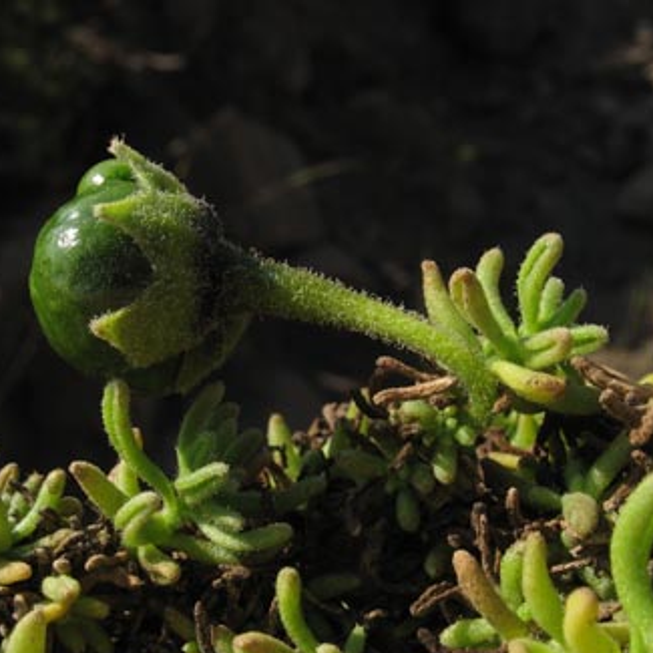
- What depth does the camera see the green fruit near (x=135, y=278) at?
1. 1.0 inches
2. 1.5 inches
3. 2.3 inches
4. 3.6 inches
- 4.
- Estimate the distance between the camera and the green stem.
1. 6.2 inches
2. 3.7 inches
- 2.
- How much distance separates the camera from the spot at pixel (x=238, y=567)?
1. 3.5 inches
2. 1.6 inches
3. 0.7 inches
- 1.
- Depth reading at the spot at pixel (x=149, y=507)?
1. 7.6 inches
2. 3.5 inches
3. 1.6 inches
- 2.
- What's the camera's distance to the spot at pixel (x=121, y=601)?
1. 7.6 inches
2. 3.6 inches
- 2.
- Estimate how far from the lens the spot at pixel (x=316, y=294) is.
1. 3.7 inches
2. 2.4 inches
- 1.
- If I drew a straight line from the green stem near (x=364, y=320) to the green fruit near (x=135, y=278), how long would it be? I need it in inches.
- 0.4 inches
